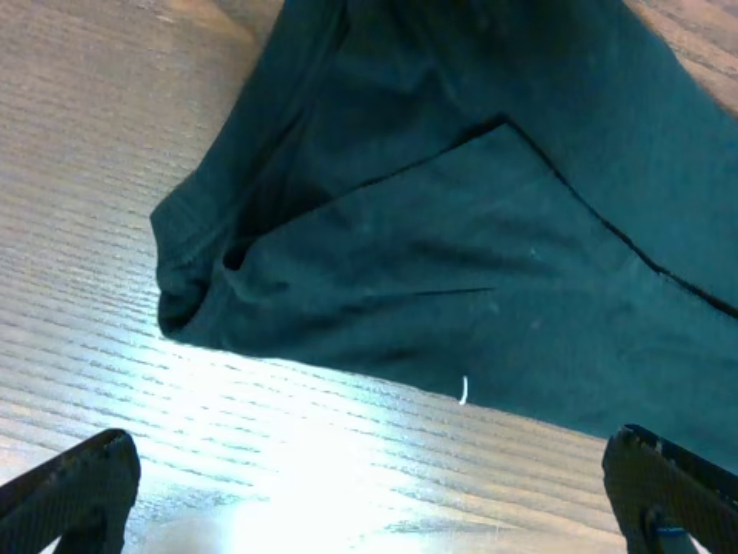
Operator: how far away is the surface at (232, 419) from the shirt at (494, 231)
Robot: approx. 13.7 cm
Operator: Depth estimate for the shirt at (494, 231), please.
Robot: approx. 20.8 cm
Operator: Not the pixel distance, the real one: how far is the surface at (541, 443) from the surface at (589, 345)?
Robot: approx. 5.3 cm
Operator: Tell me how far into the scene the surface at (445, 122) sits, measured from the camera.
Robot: approx. 19.7 cm
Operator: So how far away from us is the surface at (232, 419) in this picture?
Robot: approx. 21.5 cm
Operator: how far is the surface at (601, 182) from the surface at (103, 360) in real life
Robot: approx. 22.0 cm
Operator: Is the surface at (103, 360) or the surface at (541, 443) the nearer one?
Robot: the surface at (103, 360)
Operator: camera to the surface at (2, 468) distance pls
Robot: approx. 20.8 cm
